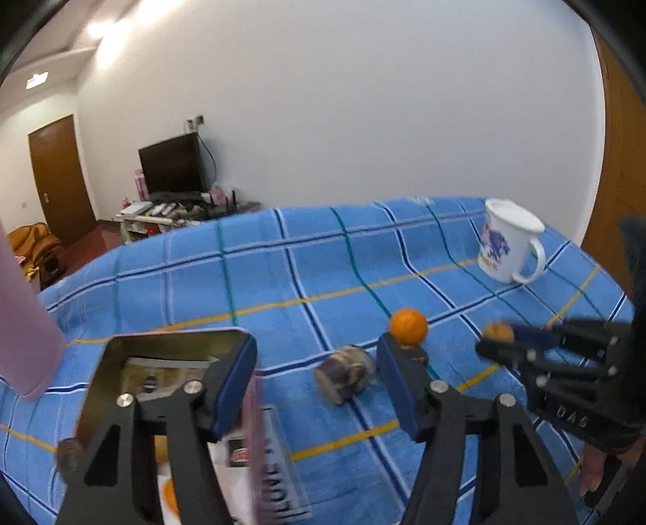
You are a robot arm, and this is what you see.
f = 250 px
Input: Please tell me the depth of point (x=377, y=187) as seen from the camera.
Output: 119.5 cm
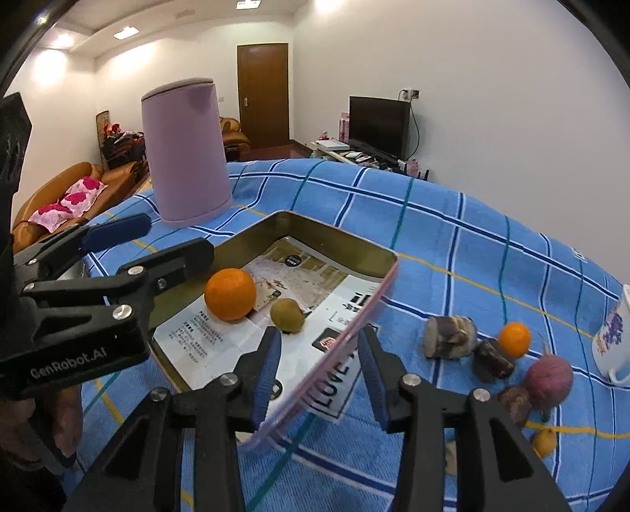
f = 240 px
Input: Please tell me the depth of point (x=247, y=285) as seen from the camera.
Output: 20.0 cm
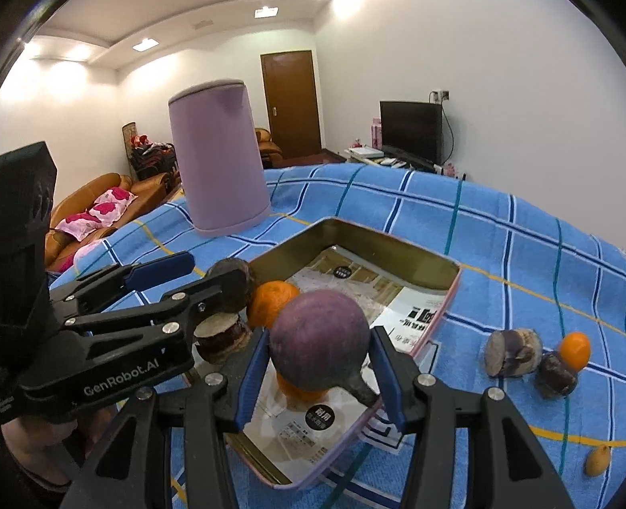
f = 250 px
Input: Please tell me the depth of point (x=464, y=221) as seen from the camera.
Output: 26.2 cm
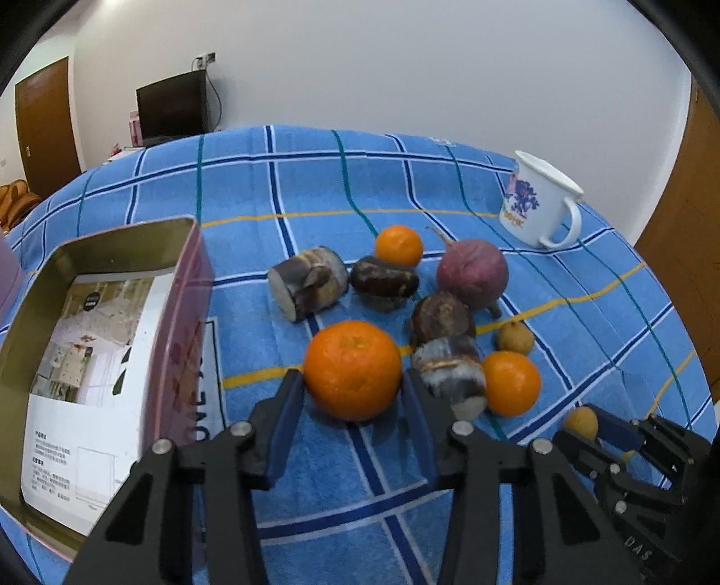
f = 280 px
Input: Please tell me the depth of point (x=297, y=96) as seen from the camera.
Output: 104.0 cm
